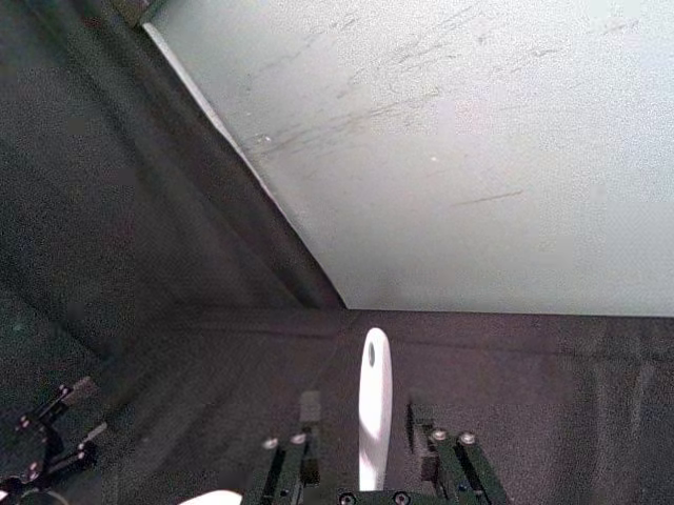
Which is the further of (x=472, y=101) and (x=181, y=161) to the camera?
(x=181, y=161)

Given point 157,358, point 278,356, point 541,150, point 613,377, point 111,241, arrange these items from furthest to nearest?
point 111,241, point 157,358, point 541,150, point 278,356, point 613,377

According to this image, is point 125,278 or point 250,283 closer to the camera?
point 125,278

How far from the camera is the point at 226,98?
82.4cm

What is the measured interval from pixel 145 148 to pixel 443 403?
2.518 ft

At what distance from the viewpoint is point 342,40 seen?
2.021 feet

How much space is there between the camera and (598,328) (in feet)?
1.030

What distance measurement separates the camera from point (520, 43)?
1.649 feet

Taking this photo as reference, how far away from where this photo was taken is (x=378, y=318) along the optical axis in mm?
468

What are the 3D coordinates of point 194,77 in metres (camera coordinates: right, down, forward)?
(-0.286, -0.355, 0.830)

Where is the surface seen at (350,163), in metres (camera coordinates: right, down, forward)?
(0.026, -0.167, 0.770)

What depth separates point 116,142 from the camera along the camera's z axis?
0.817 m

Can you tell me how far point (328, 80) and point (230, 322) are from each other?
0.426 metres

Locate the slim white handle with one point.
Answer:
(374, 411)

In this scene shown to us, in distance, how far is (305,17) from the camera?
620 millimetres

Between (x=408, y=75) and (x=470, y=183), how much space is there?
0.196 m

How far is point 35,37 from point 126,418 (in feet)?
2.220

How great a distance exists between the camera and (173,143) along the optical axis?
0.854 metres
